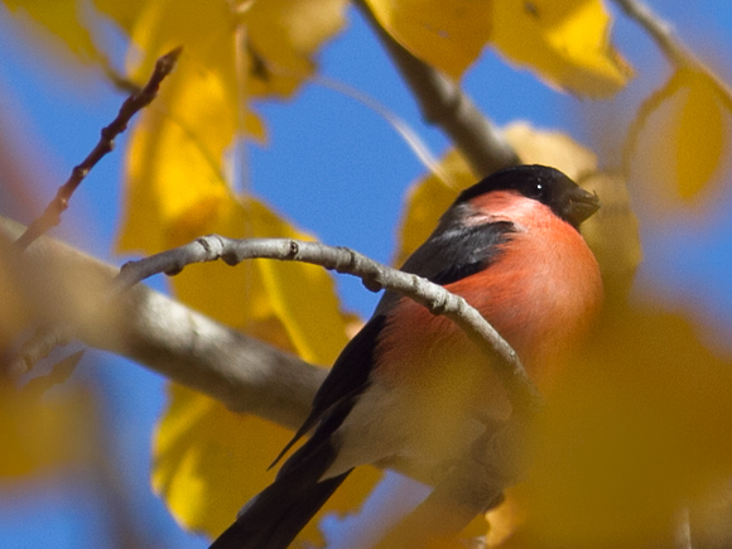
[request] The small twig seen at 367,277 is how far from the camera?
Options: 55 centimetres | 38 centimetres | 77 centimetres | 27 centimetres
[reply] 38 centimetres
